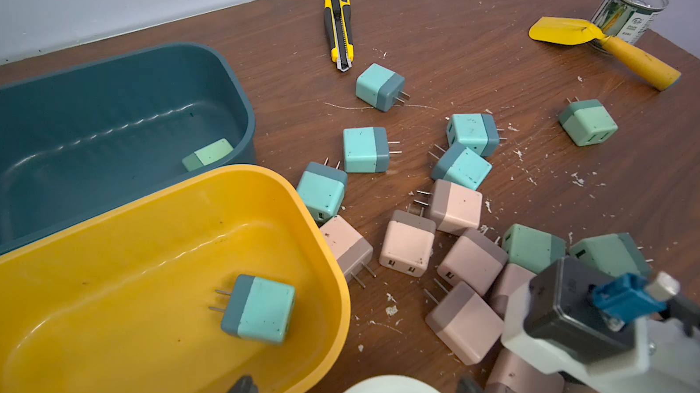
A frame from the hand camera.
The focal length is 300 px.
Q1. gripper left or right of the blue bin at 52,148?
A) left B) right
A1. B

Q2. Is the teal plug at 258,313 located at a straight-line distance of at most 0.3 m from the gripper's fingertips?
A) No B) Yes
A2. B

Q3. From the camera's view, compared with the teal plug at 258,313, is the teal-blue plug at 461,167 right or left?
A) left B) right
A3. B

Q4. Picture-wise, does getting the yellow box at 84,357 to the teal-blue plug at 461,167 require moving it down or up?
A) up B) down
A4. A

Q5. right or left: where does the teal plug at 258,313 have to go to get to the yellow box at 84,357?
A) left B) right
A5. A

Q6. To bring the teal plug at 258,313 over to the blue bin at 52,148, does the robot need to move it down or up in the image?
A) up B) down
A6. A

